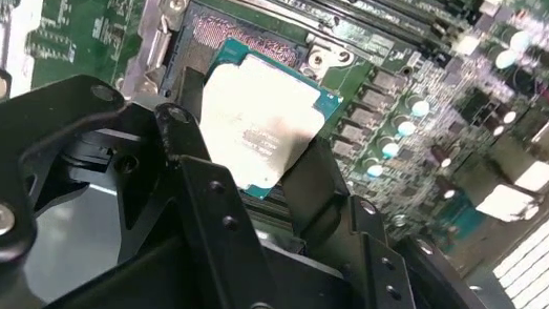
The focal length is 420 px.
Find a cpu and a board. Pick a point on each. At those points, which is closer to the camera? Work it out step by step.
Cpu: pixel (254, 127), depth ≈ 14.5 cm
Board: pixel (78, 41), depth ≈ 20.3 cm
Compare the depths: 14.5 < 20.3
Closer: cpu
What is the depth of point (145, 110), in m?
0.118
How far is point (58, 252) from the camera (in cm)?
21.2
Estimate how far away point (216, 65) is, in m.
0.134
